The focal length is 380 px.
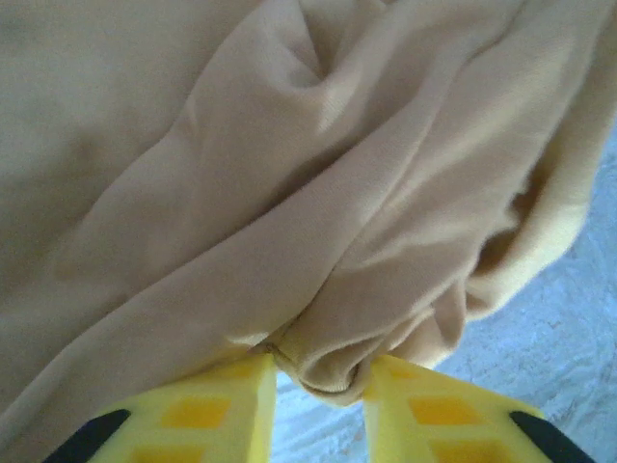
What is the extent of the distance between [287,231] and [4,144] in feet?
0.253

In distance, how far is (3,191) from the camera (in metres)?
0.093

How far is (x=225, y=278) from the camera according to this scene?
7.3cm

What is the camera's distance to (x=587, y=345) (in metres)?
0.251

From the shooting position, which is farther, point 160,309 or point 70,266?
point 70,266

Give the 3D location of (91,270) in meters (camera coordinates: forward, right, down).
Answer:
(0.098, -0.058, 0.010)

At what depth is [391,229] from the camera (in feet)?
0.248

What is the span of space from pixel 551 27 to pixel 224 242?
0.283 ft

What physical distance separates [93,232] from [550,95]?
0.115 metres

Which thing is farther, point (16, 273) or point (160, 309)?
point (16, 273)

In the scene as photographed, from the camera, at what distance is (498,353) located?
0.201 meters

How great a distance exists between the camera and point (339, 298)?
76mm

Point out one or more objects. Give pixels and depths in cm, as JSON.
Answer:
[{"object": "shirt", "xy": [290, 193], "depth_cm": 7.7}]

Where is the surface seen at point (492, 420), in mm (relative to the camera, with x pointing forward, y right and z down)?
(61, 29, 30)

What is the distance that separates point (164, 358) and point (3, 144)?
6.8 centimetres

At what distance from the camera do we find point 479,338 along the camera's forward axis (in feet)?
0.631

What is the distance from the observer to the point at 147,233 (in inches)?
3.53
